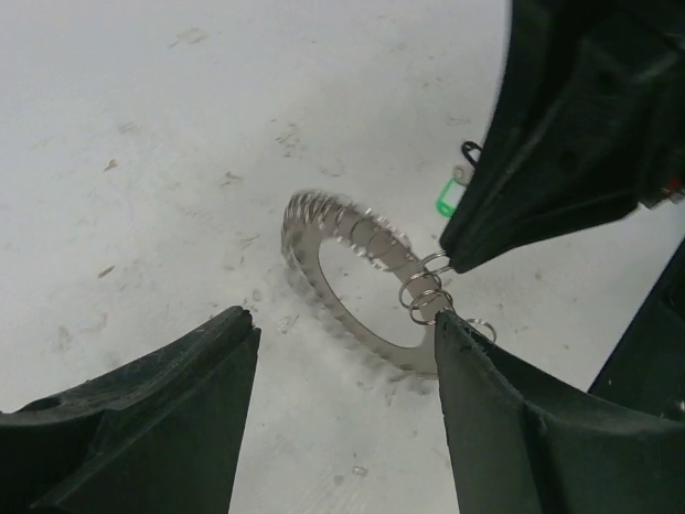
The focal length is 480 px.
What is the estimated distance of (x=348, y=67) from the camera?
1.624ft

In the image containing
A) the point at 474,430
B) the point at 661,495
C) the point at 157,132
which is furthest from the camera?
the point at 157,132

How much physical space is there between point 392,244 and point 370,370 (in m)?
0.168

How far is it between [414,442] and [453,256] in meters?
0.207

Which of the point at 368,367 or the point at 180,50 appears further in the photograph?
the point at 180,50

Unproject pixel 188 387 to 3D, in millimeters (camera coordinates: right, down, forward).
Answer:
(-30, 26, 94)

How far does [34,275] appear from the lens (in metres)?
0.350

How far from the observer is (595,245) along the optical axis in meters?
0.482

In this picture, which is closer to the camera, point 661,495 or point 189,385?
point 661,495

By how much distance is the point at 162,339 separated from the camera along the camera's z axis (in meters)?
0.353

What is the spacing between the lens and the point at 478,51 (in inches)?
21.72

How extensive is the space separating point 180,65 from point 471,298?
343 mm

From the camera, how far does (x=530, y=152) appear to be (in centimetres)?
17.0

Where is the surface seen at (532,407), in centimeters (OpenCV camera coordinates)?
(2.9, 2.3, 7.2)

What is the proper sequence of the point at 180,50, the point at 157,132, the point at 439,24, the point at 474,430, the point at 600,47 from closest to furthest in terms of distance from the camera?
the point at 474,430
the point at 600,47
the point at 157,132
the point at 180,50
the point at 439,24

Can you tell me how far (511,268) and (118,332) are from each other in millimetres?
339

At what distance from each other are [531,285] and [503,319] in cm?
4.9

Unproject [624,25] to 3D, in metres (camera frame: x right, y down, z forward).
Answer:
(0.074, -0.061, 0.123)

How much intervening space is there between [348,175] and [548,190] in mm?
291

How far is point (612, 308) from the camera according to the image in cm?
45.7

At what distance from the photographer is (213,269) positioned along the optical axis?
381mm

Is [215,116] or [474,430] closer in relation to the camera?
[474,430]

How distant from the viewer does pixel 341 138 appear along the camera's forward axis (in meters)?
0.459
